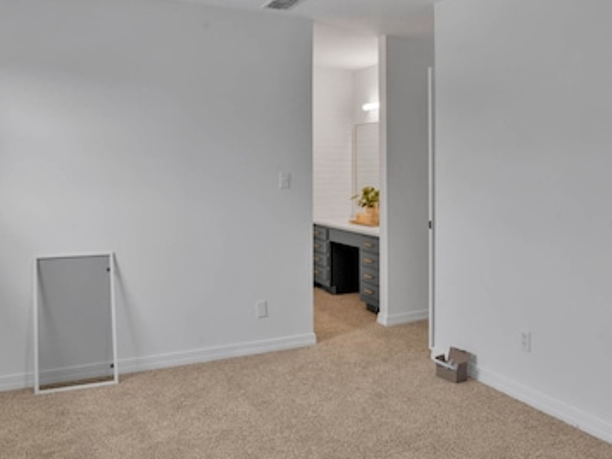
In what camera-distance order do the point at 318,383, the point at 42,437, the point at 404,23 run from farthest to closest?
the point at 404,23, the point at 318,383, the point at 42,437

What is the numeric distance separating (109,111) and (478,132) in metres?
2.40

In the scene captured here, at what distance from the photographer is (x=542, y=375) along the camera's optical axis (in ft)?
11.2

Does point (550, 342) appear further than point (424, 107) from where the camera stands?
No

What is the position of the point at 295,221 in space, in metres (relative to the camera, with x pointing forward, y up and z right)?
(4.71, 0.06, -0.07)

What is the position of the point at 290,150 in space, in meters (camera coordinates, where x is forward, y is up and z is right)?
(4.64, 0.59, -0.11)

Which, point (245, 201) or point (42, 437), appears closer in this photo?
point (42, 437)

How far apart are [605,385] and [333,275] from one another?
12.6ft

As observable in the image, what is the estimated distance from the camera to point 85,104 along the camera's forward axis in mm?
4094

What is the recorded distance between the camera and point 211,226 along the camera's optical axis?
4.45m

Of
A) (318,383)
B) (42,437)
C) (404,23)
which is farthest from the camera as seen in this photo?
(404,23)

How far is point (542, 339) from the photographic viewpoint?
3.39 metres

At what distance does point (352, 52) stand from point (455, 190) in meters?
2.51

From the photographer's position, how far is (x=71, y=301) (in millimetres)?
4151

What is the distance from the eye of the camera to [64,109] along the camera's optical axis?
4051 mm

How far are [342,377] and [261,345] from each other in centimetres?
83

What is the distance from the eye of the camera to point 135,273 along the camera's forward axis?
4.30m

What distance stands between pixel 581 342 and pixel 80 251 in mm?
3080

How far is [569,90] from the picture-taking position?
311 cm

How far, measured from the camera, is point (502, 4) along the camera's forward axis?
3538 millimetres

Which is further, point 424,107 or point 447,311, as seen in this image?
point 424,107

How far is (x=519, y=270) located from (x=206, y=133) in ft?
7.56

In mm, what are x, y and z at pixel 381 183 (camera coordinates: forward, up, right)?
(5288, 395, 658)
